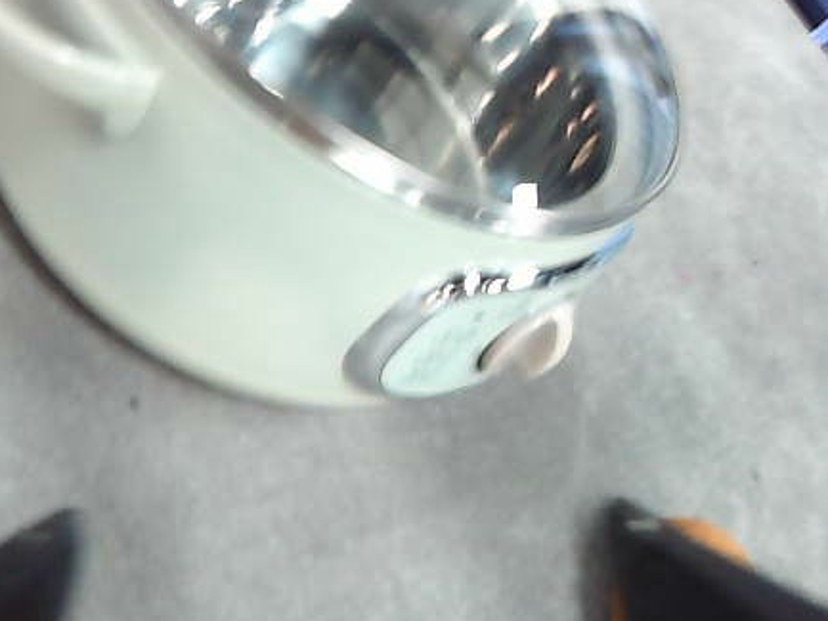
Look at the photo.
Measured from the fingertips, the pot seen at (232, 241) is 139 millimeters away.
